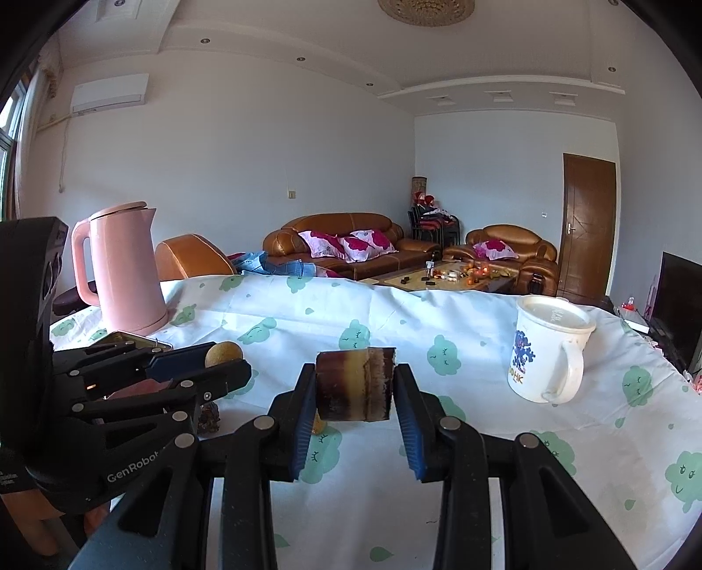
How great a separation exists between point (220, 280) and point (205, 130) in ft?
8.224

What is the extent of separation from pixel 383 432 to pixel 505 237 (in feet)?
12.280

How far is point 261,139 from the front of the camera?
238.7cm

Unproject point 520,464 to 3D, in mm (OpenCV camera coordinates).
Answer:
(44, 43, 52)

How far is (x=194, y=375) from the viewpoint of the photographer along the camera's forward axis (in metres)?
0.121

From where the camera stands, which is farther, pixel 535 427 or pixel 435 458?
pixel 535 427

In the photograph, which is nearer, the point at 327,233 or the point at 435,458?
the point at 435,458

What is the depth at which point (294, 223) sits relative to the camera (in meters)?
2.787

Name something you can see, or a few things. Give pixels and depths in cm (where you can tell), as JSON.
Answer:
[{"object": "dark fruit", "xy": [208, 416], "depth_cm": 19.2}, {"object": "white lidded mug", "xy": [548, 351], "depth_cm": 20.7}, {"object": "small yellow fruit", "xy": [318, 425]}, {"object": "pink kettle", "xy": [123, 271], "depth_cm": 32.1}, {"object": "tan fruit", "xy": [222, 352], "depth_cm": 15.2}]

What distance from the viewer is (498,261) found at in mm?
2803

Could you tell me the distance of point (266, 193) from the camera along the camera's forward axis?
8.623 feet

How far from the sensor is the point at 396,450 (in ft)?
0.631

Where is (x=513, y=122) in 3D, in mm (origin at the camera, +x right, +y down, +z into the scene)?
(2476, -2789, 2925)

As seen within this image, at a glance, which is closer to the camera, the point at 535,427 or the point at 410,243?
the point at 535,427

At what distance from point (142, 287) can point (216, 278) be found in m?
0.153

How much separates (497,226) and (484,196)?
0.638 metres

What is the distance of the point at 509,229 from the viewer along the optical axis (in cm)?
322.3

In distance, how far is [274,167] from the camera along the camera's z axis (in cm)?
260.7
